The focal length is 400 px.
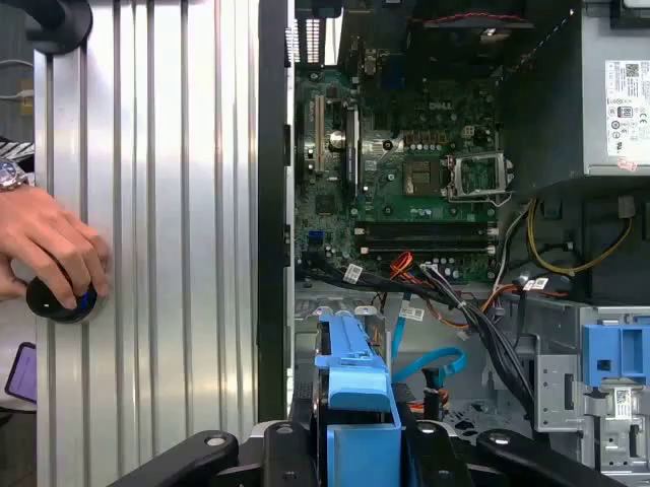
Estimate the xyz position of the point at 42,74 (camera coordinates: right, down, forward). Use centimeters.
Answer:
(-33.5, -20.7, 47.6)

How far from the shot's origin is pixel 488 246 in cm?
44.8

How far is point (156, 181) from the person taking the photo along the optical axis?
470 mm

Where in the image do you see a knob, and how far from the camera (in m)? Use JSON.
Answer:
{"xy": [46, 298], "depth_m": 0.416}

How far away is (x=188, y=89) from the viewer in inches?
18.65

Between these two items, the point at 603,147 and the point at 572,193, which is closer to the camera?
the point at 603,147

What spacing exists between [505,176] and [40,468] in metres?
0.626

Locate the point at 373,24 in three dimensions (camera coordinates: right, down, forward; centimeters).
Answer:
(4.7, -20.8, 37.2)

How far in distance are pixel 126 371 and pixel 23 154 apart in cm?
29.5

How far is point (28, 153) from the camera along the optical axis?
490 mm

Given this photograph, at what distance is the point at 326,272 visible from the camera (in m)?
0.400

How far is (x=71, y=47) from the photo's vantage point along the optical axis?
0.471m

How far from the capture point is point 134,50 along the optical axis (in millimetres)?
474

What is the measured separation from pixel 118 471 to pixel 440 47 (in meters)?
0.578

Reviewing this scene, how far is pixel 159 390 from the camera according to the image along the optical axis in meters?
0.468

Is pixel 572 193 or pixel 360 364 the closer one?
pixel 360 364

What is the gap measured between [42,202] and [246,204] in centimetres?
22.0
